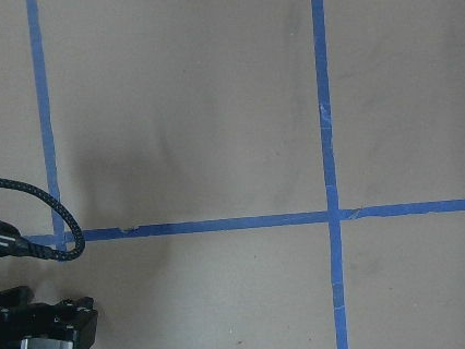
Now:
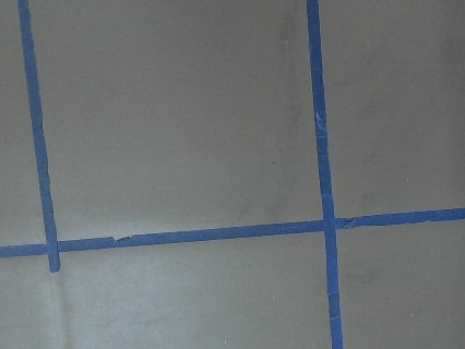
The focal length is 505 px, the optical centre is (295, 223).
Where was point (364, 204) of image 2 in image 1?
[367, 195]
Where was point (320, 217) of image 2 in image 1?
[324, 208]
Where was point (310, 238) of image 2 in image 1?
[314, 229]
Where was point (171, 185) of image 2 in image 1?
[177, 177]
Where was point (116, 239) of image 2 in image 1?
[123, 230]
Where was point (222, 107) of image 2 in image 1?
[227, 99]
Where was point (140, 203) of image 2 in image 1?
[146, 194]
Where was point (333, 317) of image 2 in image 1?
[337, 308]
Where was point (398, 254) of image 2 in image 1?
[402, 245]
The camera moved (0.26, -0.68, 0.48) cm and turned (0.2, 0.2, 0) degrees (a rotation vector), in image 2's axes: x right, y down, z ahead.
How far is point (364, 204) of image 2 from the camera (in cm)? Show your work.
Match in image 1: (367, 195)
Lens distortion: small
Without the rotation = (367, 195) rotated by (-0.2, -0.2, 0) degrees = (365, 197)
Parallax in y = 197 − 204 = -7 px, too small to triangulate
Depth ≈ 44.5 cm
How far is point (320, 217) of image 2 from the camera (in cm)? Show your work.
Match in image 1: (324, 208)
Lens distortion: small
Without the rotation = (324, 208) rotated by (-0.2, -0.2, 0) degrees = (322, 210)
Parallax in y = 210 − 217 = -7 px, too small to triangulate
Depth ≈ 44.6 cm
